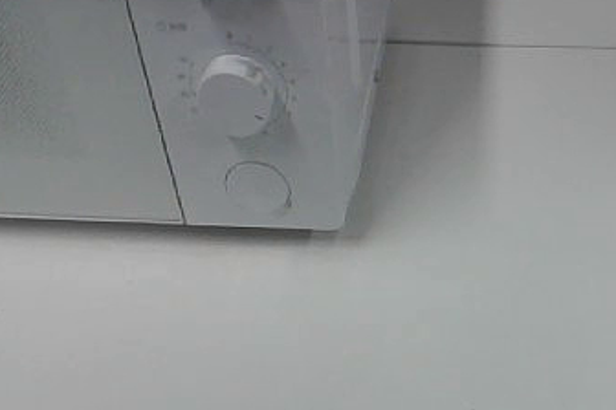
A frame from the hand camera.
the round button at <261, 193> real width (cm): 3.5
